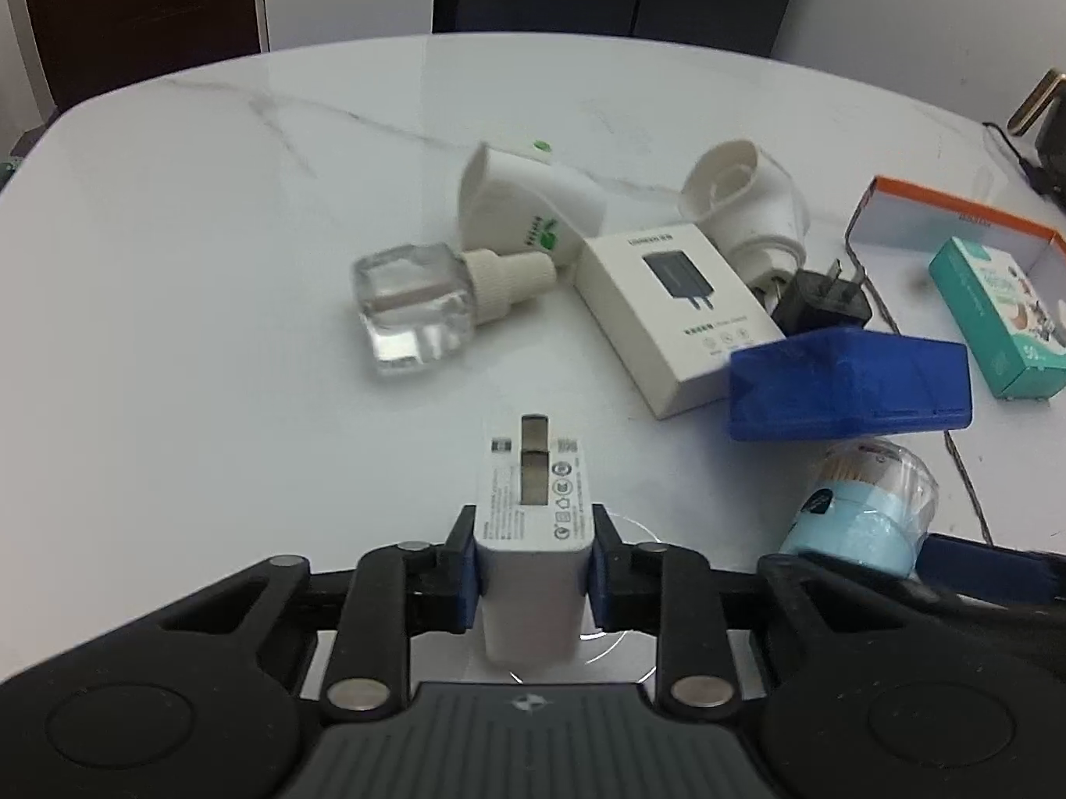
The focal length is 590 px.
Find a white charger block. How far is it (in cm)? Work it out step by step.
Location: (533, 511)
Edges: (475, 541), (592, 541)
Span in the image = 592 − 475 = 117 px
True span ≈ 2.4 cm
Distance from the camera = focal length × true span / span in the image = 590 × 2.4 / 117 = 12.1 cm
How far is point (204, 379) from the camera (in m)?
0.205
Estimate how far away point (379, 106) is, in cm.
33.1
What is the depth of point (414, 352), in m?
0.212
